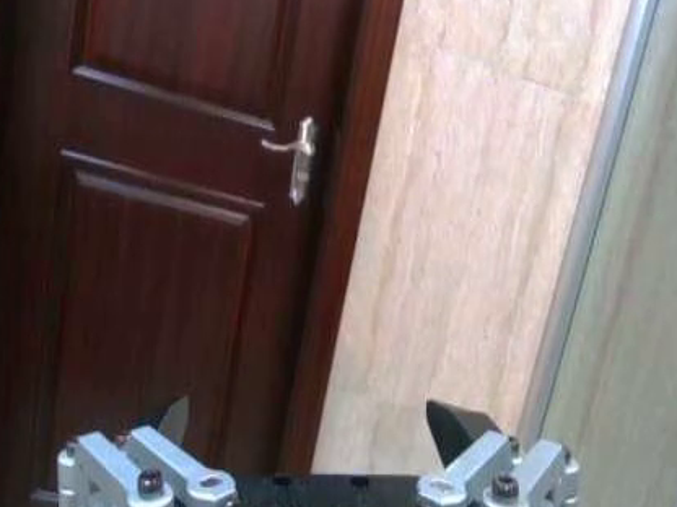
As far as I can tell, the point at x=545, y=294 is 52.6 in from the camera.
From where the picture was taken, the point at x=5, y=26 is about 39.6 in away.
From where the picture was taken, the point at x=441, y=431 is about 7.8 in away.
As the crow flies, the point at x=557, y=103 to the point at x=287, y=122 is 24.1 in.
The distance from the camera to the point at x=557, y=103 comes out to 49.2 in.
